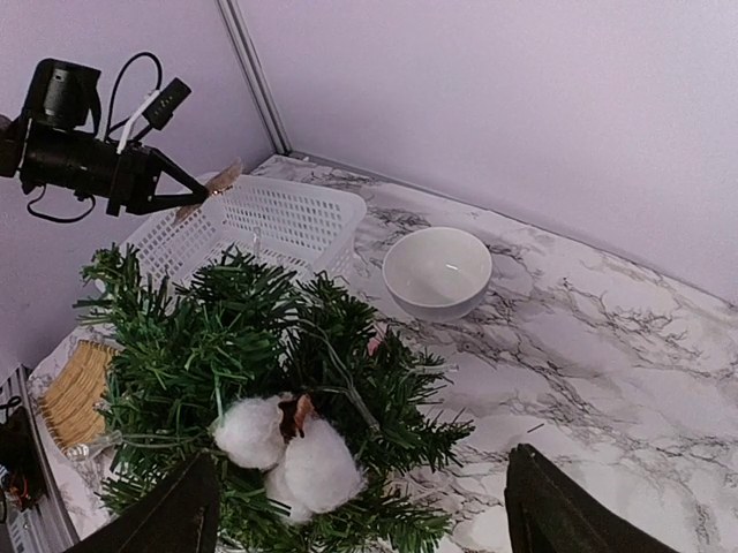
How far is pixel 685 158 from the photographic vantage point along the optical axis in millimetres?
305

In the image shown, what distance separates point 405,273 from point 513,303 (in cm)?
13.3

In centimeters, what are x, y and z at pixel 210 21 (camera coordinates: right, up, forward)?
(-28.7, 48.7, 62.6)

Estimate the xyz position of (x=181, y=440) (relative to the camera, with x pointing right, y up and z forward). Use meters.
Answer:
(-0.067, -0.063, 0.131)

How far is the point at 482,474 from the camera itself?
32.0 centimetres

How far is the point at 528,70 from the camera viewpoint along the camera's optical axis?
1.247 ft

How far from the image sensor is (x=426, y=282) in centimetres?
45.9

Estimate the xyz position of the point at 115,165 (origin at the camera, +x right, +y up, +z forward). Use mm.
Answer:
(-238, 106, 330)

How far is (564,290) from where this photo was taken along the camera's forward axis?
1.415 ft

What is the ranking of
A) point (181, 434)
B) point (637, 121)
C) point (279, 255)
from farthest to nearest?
point (279, 255) > point (637, 121) > point (181, 434)

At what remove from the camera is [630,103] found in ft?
1.04

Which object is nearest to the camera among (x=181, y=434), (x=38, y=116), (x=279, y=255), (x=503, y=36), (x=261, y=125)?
(x=181, y=434)

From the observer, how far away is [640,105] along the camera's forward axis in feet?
1.02

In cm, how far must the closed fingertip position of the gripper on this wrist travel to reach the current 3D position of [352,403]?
7.7

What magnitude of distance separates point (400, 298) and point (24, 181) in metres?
0.41

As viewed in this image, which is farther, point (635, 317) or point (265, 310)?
point (635, 317)

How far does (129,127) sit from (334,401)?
0.33 m

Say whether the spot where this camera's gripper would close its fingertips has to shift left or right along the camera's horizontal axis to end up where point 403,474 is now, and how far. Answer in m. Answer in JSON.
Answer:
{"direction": "right", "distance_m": 0.040}

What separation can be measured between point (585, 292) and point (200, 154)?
2.339 feet

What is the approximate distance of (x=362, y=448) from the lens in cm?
16.1

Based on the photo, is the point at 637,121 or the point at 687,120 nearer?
the point at 687,120

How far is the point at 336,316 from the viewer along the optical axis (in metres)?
0.20

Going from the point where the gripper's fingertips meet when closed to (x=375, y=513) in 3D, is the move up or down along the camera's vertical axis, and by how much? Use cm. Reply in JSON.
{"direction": "down", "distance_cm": 6.8}

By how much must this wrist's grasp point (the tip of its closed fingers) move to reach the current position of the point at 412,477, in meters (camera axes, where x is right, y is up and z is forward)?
(0.048, -0.138, 0.240)

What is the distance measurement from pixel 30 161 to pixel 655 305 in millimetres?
698

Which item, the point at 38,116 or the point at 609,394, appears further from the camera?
the point at 609,394

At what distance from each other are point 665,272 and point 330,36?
58.8cm
